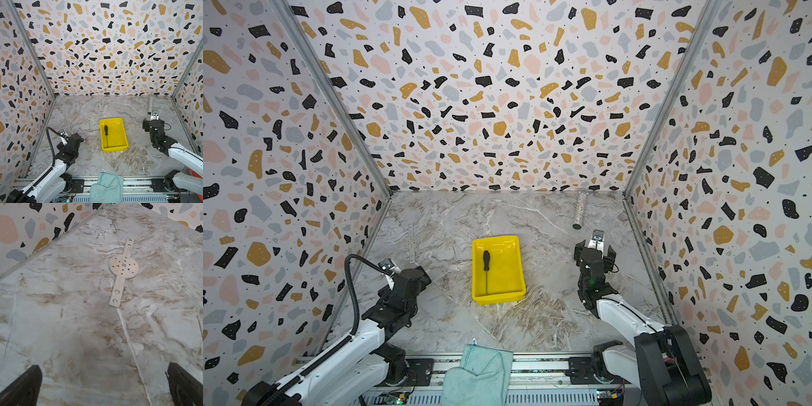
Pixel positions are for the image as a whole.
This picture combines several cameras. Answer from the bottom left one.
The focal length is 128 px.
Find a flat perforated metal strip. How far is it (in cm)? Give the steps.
Location: (123, 268)
Edges: (113, 272), (137, 272)
Size in pixels = 137 - 113 = 24 px
True size ~ 5.4 cm
Distance from the camera = focal length * true size / size in pixels = 128 * 5.4 / 24 = 28.8 cm
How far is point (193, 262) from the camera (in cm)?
32.6
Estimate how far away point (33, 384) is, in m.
0.082
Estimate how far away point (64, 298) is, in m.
0.227
